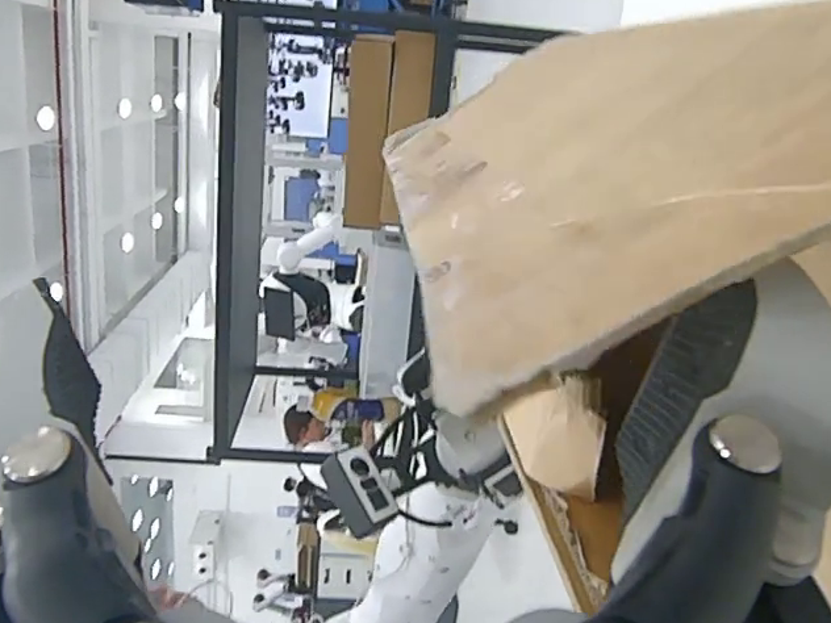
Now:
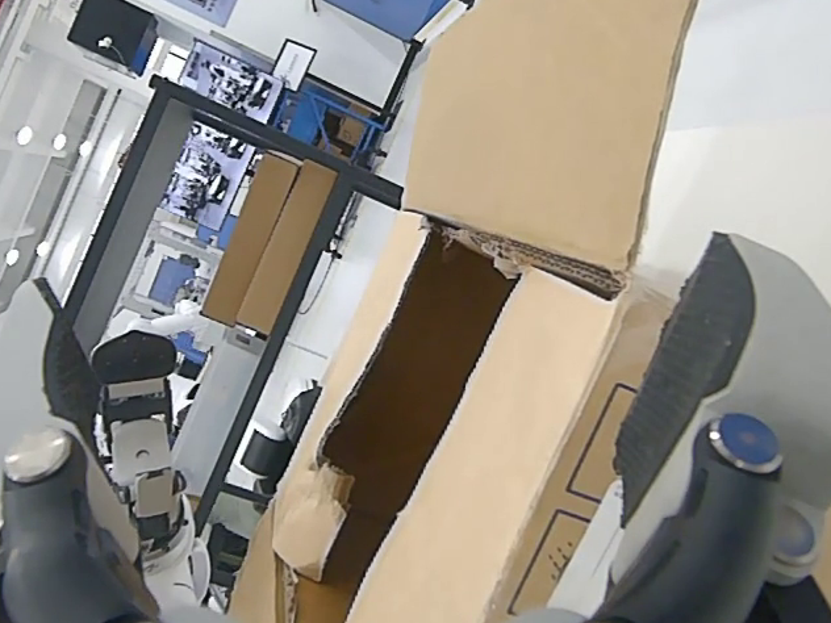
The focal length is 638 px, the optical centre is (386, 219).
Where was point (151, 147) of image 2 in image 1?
[239, 77]
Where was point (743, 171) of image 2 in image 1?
out of view
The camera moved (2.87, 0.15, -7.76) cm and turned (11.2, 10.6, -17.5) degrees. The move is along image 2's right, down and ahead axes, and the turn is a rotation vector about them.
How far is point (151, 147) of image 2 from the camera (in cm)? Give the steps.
Match in image 1: (239, 77)
Lens distortion: small
Without the rotation = (239, 77) rotated by (-11.2, -10.6, 17.5) degrees = (149, 142)
Shift in y = 142 - 147 = -5 px, too small to triangulate
Depth by eye: about 105.9 cm
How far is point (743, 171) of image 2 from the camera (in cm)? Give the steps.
Match in image 1: out of view, so can't triangulate
Depth by eye: about 36.3 cm
